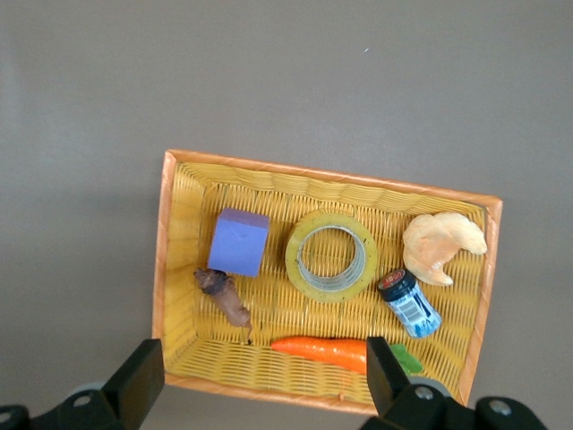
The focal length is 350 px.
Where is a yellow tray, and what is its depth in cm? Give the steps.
Position in the image: (206, 356)
Opposite edges: (156, 265), (487, 313)
Apparent span = √((487 - 156)² + (313 - 265)²) = 334 px
Real span ≈ 39.6 cm
Depth = focal length × real span / apparent span = 350 × 39.6 / 334 = 41.5 cm
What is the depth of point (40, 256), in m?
0.471
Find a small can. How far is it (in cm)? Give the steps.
Position in the image: (398, 287)
Opposite edges: (389, 273), (429, 334)
Apparent span = √((429 - 389)² + (334 - 273)²) = 73 px
Real span ≈ 8.8 cm
Depth = focal length × real span / apparent span = 350 × 8.8 / 73 = 42.2 cm
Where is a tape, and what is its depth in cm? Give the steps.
Position in the image: (341, 287)
Opposite edges: (286, 249), (375, 267)
Apparent span = √((375 - 286)² + (267 - 249)²) = 91 px
Real span ≈ 11.0 cm
Depth = focal length × real span / apparent span = 350 × 11.0 / 91 = 42.3 cm
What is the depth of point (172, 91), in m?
0.445
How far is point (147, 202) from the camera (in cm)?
46.2
